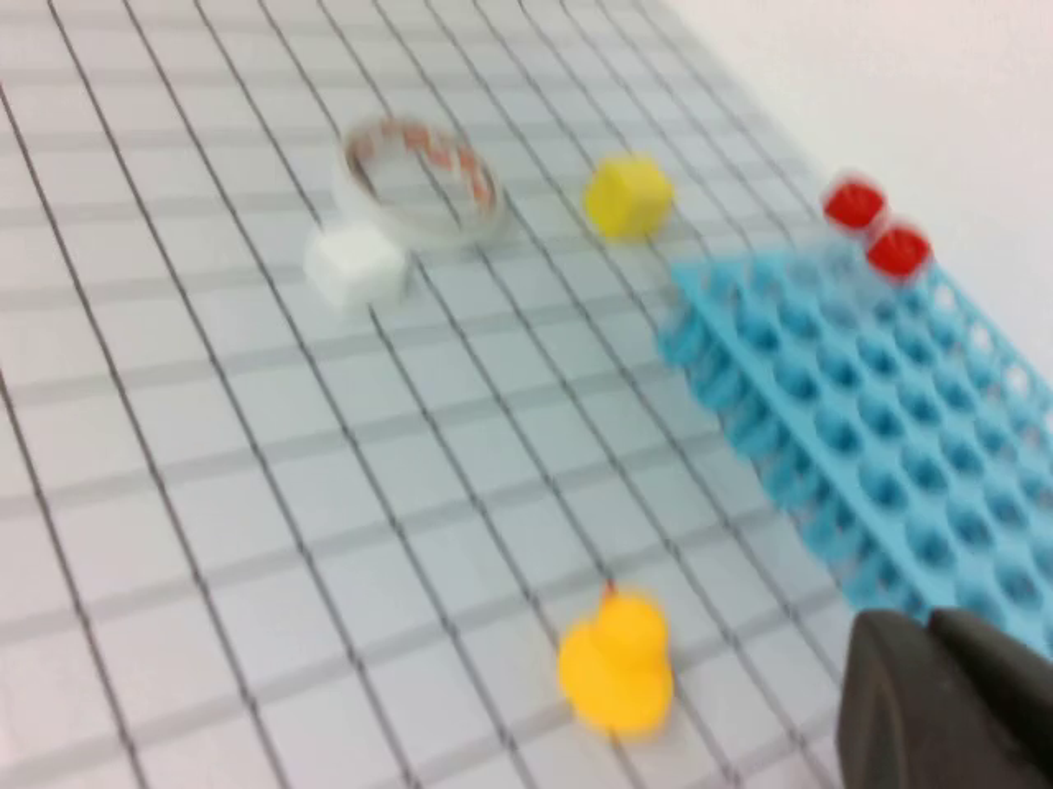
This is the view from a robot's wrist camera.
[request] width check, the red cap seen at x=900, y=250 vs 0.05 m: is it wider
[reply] No.
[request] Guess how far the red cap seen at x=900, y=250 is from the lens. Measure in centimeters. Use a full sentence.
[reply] Seen from the camera, the red cap seen at x=900, y=250 lies at a depth of 49.0 cm.
